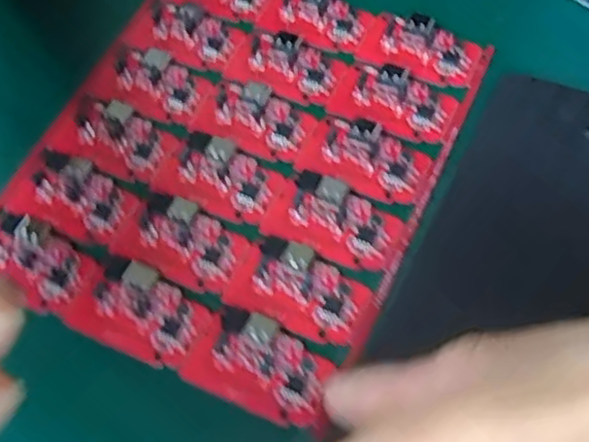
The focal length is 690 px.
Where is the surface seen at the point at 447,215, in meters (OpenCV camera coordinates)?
(0.042, -0.002, 0.189)

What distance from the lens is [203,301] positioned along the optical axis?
0.184m

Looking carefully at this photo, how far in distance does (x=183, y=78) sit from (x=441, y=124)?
0.269ft

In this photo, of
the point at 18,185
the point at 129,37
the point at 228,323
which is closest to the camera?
the point at 228,323

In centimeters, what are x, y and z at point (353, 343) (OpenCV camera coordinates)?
(1.5, 3.1, 17.4)

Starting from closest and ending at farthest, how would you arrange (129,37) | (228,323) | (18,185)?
1. (228,323)
2. (18,185)
3. (129,37)

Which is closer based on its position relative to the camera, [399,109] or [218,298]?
[218,298]

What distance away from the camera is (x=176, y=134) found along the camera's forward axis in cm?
21.0

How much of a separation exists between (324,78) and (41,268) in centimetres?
10.1

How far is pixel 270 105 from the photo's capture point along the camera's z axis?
211 mm

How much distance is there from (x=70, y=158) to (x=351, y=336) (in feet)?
0.328

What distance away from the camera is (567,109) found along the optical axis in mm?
195

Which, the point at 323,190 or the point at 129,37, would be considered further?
the point at 129,37

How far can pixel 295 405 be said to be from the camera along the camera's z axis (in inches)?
6.65

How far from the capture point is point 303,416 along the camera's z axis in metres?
0.168

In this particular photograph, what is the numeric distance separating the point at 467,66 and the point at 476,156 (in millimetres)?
35

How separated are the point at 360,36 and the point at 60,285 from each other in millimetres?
120

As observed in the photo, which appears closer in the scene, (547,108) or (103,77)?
(547,108)

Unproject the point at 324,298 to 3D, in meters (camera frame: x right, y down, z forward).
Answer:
(0.008, 0.020, 0.181)

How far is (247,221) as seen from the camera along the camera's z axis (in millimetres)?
194

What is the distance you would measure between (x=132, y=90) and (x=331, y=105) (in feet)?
0.207

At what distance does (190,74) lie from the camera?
0.220 meters

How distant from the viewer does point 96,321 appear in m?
0.184
